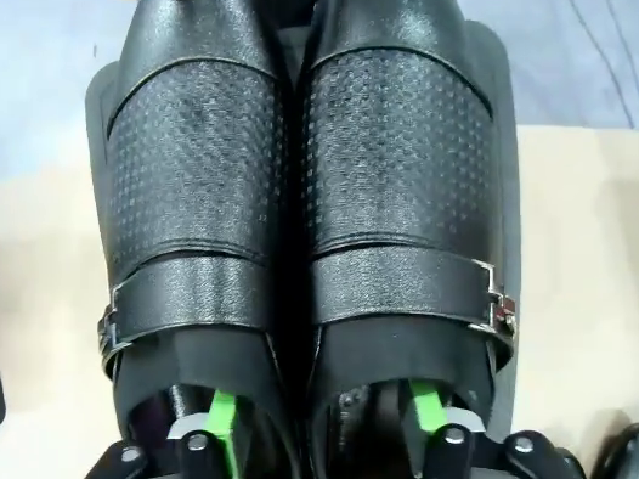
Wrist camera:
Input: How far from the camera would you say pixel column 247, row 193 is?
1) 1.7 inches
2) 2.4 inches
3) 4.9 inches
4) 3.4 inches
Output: 3)
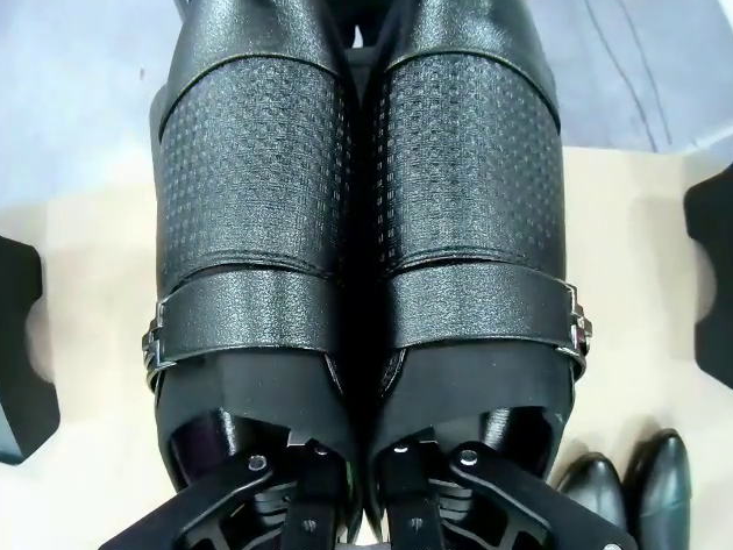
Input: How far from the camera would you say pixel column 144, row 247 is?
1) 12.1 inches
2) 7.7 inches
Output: 1)
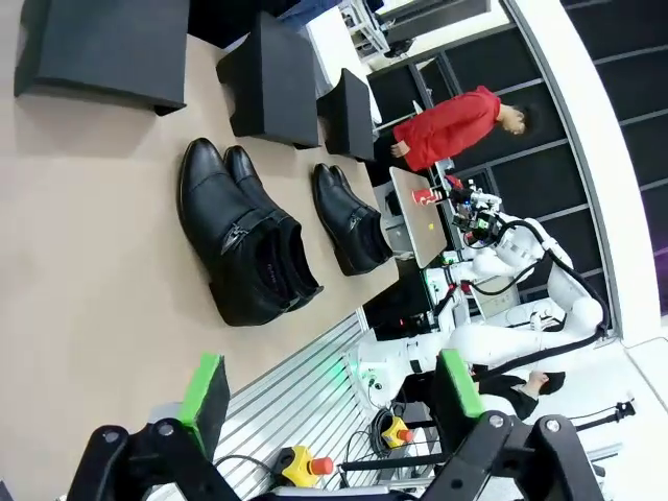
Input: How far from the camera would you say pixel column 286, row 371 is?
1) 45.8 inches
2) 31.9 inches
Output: 2)
